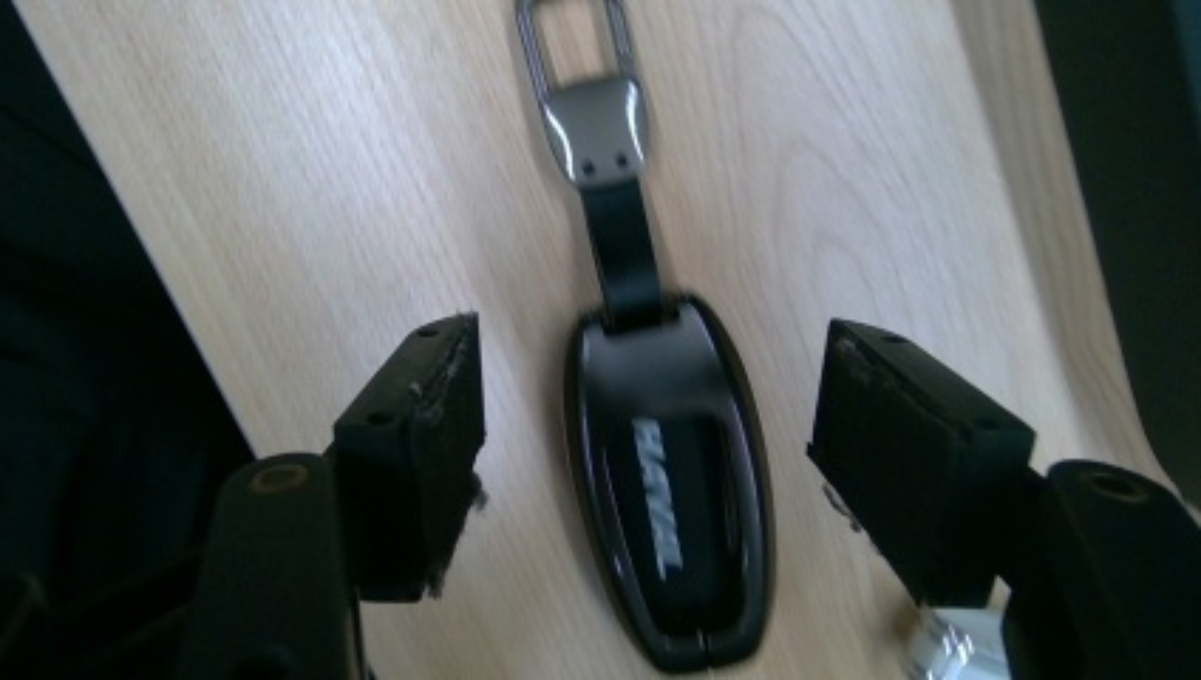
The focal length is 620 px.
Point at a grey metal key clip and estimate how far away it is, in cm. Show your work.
Position in the image: (593, 109)
Endpoints: (540, 99), (634, 77)
Size in the image = √((634 − 540)² + (99 − 77)²) = 97 px
Real size ≈ 2.0 cm
Distance from the camera = focal length × real size / size in the image = 620 × 2.0 / 97 = 12.8 cm
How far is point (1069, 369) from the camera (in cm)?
14.2
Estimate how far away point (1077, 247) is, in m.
0.137
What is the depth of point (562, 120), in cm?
12.4
